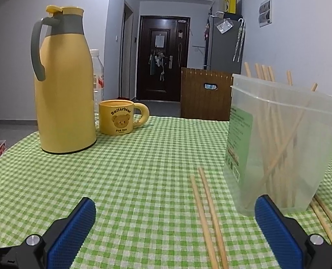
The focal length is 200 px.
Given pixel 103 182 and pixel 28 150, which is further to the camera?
pixel 28 150

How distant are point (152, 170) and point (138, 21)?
4742mm

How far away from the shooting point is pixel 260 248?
18.5 cm

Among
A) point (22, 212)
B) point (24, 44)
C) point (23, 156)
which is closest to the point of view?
point (22, 212)

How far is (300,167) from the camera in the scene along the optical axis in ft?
0.700

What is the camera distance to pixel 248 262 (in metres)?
0.169

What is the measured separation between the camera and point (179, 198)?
280 millimetres

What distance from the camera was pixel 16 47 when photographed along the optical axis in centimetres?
235.7

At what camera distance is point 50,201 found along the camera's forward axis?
24.4cm

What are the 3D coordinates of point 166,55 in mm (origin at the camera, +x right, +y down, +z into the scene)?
(-12, -1880, 4475)

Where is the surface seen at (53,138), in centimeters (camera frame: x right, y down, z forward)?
(-23.7, 0.6, 37.2)

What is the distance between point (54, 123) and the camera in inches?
14.27

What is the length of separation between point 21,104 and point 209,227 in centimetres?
357.8

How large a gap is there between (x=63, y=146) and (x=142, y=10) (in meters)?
4.805

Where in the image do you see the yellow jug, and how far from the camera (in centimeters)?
(64,86), 34.9 centimeters

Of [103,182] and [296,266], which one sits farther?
[103,182]

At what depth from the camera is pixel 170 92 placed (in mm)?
4768

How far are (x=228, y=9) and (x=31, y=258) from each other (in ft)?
11.774
